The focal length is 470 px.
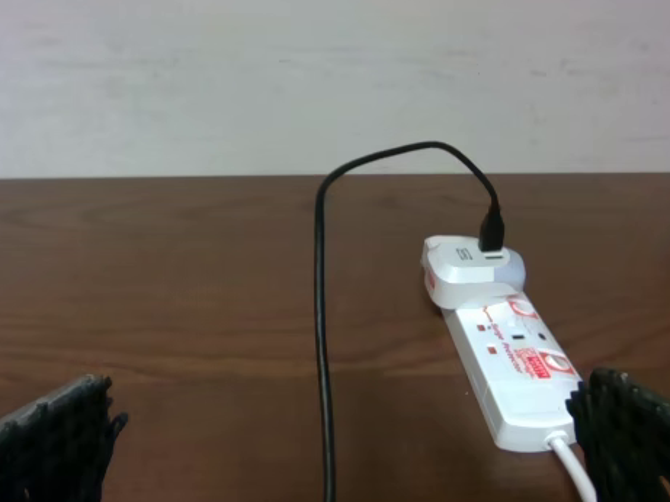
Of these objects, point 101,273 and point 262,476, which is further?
point 101,273

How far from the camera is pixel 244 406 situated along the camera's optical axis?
0.303m

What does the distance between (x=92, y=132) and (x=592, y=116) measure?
62.9 cm

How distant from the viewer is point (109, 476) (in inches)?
3.54

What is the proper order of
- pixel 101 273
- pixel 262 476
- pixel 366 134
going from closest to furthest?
pixel 262 476 < pixel 101 273 < pixel 366 134

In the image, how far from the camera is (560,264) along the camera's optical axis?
0.447 metres

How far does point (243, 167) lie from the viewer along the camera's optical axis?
611 mm

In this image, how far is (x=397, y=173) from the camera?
0.624 metres

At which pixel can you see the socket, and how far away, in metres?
(510, 357), 0.307 metres

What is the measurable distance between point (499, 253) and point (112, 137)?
481 mm

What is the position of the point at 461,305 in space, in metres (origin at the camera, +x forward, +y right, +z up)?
(0.346, 0.092, -0.040)

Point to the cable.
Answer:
[324, 367]

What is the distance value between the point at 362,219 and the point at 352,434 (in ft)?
0.898

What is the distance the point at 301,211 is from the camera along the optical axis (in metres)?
0.533

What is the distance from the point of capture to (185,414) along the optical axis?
0.297 m

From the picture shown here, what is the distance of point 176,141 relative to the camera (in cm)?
58.9

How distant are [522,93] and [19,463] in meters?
0.625

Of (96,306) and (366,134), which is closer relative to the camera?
(96,306)

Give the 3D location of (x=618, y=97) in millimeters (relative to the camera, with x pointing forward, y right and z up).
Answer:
(589, 357, 193)
